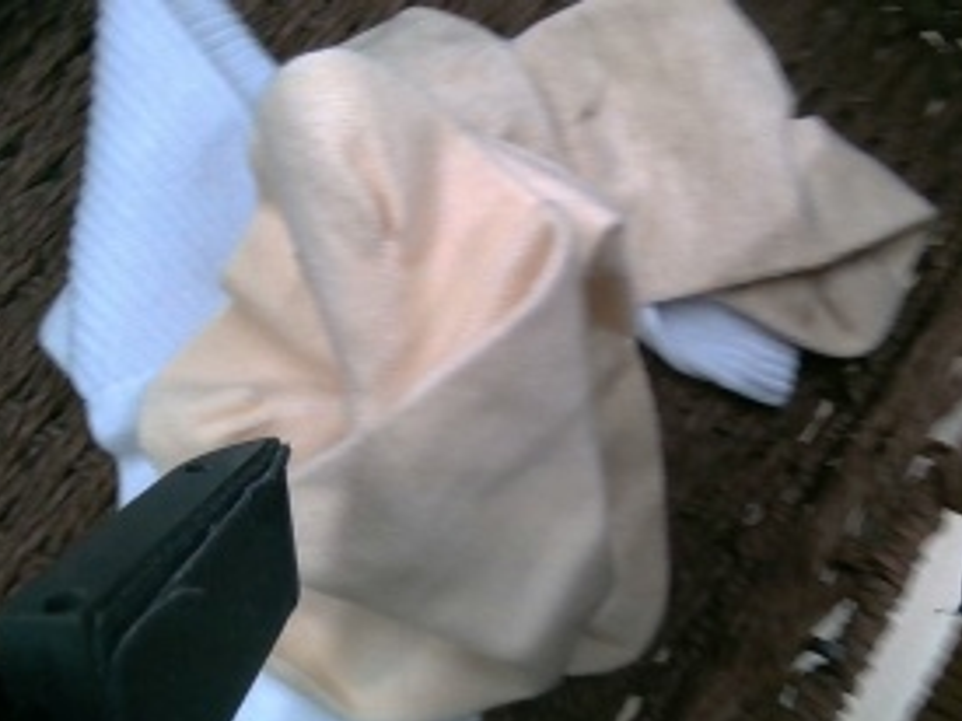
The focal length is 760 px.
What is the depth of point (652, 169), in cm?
19.7
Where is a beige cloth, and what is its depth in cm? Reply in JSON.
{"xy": [400, 183], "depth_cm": 13.8}
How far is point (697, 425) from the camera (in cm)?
20.5
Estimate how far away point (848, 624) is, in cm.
14.5
